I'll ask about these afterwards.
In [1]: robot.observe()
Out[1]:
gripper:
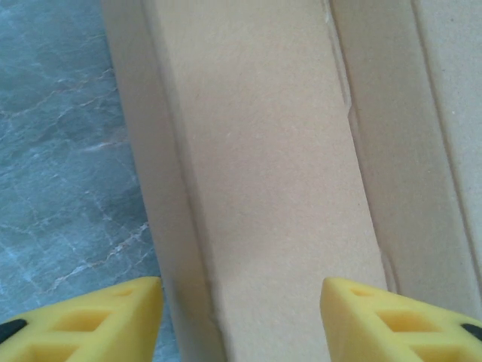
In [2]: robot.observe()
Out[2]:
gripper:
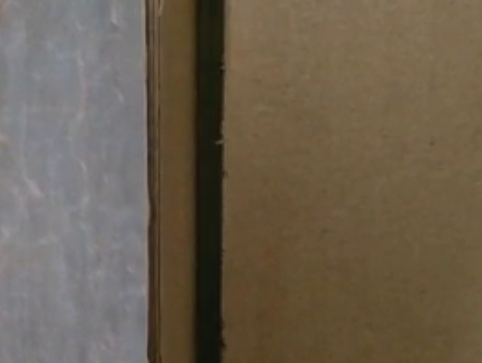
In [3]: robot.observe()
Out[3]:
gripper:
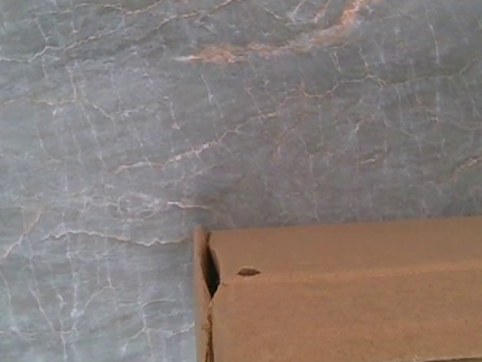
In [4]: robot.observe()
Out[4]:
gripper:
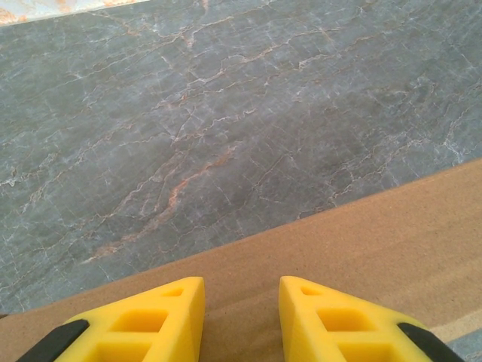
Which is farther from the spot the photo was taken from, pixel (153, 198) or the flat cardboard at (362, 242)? pixel (153, 198)
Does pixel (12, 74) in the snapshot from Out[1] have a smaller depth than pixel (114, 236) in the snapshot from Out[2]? yep
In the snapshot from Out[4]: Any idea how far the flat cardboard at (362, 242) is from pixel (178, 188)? ~20.9 cm
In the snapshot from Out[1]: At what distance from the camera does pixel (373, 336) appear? ~6.0 cm
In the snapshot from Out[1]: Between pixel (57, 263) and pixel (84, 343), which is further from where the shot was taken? pixel (57, 263)
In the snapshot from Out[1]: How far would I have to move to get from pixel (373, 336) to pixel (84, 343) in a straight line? ~5.8 cm
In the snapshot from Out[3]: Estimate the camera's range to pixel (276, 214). ~28.3 cm
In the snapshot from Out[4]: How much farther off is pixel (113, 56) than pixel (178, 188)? ~5.8 cm
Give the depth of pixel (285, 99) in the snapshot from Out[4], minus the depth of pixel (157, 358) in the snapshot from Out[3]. 5.9 cm
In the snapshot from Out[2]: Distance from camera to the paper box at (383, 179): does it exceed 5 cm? yep
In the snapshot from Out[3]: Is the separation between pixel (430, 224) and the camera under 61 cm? yep
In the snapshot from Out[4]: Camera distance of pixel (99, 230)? ~27.8 cm
